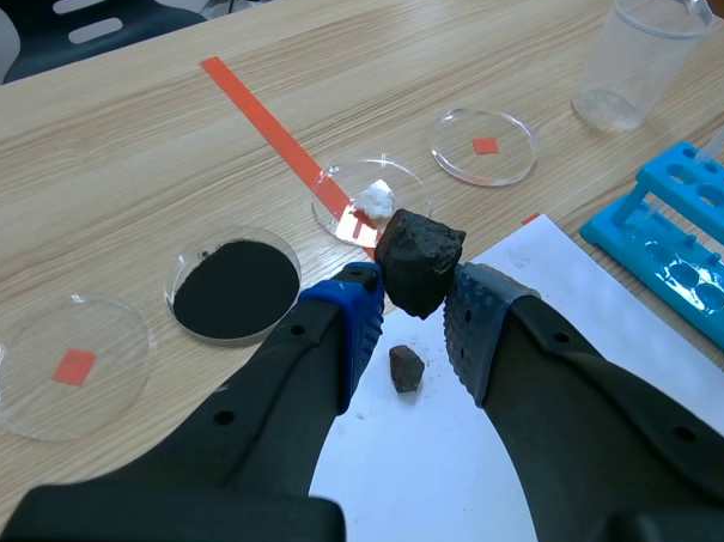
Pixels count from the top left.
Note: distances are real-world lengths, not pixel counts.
How much distance lies between point (658, 249) and point (275, 25), point to point? Tell me briefly.

Best guess: 16.2 inches.

Is point (275, 25) less than 40 inches out from the lens?

Yep

Distance of point (658, 249) from the lens? Answer in a sentence.

It's 13.0 inches away.

Please tell me the depth of point (592, 468) as seen from the camera. Answer in a sentence.

Its depth is about 3.3 inches.

What is the range offset of point (336, 86) behind point (480, 394)? Tell me briefly.

12.1 inches behind.

In three-dimensional space, how far apart are point (336, 86) and point (592, 468)? Tell me briefly.

Roughly 16.2 inches.

Quick one: depth of point (275, 242)? Tell me briefly.

About 13.1 inches.

is point (472, 200) closer than 6.1 inches to the camera

Nope

